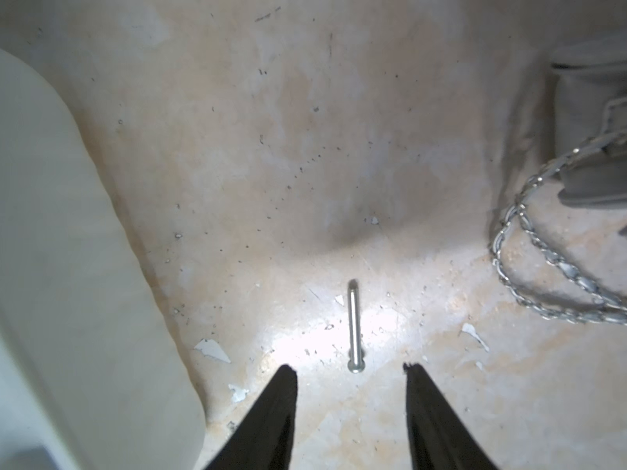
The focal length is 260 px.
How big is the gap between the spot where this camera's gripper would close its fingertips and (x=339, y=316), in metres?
0.046

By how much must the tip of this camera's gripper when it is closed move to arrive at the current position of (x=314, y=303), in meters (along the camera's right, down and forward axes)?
(-0.008, -0.016, 0.045)

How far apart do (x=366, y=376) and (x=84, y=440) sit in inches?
4.68

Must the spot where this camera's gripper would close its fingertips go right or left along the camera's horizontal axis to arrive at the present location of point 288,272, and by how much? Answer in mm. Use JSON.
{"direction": "left", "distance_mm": 21}

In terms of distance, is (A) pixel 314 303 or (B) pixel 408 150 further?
(A) pixel 314 303

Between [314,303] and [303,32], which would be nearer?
[303,32]

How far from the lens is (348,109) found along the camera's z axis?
0.391 feet

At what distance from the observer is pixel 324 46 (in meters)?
0.115

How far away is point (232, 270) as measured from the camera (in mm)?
142

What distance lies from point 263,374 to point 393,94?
15.2 cm

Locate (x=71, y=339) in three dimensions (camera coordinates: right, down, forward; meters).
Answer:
(-0.089, 0.036, 0.107)

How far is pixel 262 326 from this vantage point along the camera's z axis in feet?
0.483

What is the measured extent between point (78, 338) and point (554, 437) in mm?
239

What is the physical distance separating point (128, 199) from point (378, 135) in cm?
12.8

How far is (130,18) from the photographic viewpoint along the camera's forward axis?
0.124 meters

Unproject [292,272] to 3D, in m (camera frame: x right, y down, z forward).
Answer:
(-0.010, 0.018, 0.139)

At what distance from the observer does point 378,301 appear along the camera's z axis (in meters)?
0.136

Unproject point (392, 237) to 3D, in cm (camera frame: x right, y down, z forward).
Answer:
(4.0, 0.1, 12.8)

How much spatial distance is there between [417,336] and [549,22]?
0.146 m

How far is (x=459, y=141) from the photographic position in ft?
0.379

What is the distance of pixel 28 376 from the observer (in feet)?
0.302

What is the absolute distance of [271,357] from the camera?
0.494ft

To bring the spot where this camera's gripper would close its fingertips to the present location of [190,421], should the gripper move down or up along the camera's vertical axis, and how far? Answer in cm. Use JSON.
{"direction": "down", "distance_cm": 4.3}

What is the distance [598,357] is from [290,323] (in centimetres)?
16.5

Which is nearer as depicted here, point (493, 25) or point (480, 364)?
point (493, 25)
